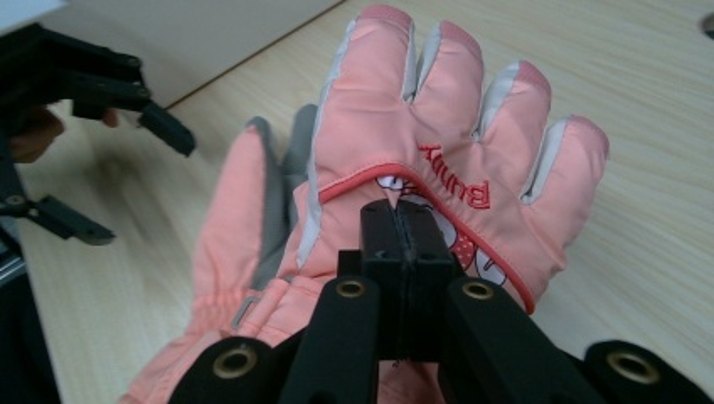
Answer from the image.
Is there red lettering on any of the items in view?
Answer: Yes, there is red lettering in the photo.
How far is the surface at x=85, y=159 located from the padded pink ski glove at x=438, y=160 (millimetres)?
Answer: 340 mm
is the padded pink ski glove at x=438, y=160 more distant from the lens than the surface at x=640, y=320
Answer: no
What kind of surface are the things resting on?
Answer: They are on a light tabletop with a wood-grain look.
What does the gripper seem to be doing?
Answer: Handling or picking up a pink glove
